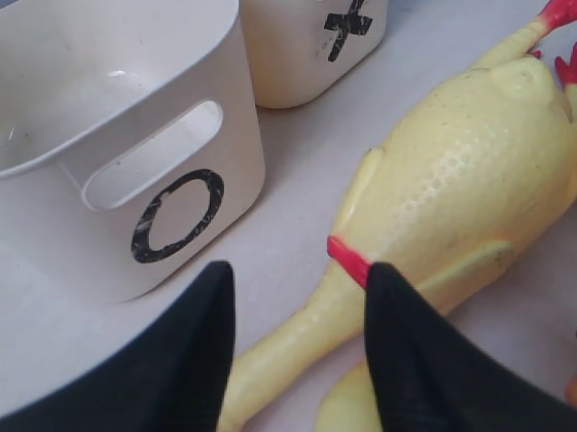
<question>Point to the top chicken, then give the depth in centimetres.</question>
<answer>[472, 155], 21.3 centimetres</answer>
